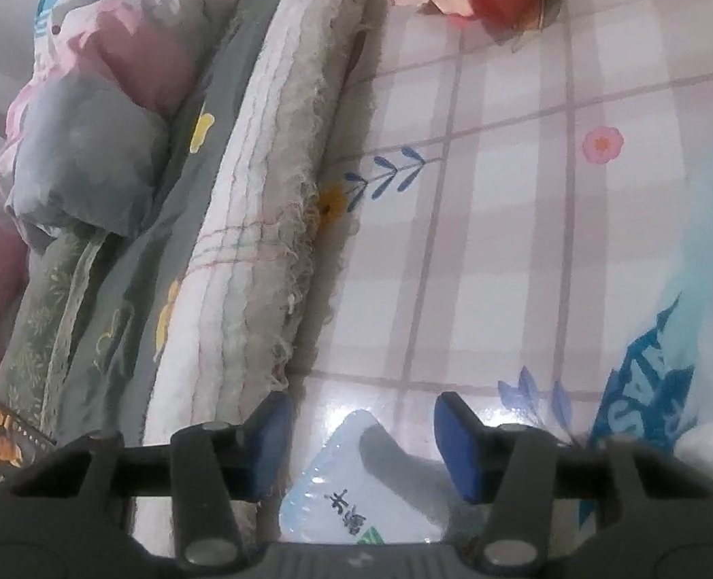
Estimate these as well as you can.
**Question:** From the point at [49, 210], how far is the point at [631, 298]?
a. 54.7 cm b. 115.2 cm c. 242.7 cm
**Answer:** a

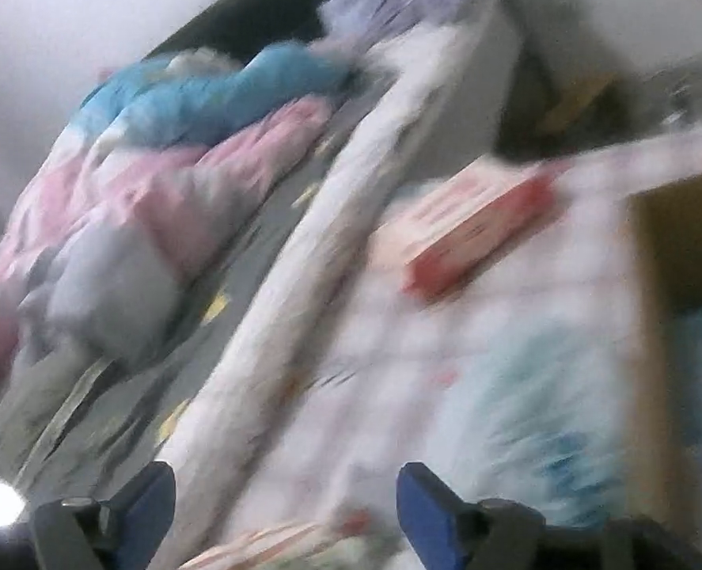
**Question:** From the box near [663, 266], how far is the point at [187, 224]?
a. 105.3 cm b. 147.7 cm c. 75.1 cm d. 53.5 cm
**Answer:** c

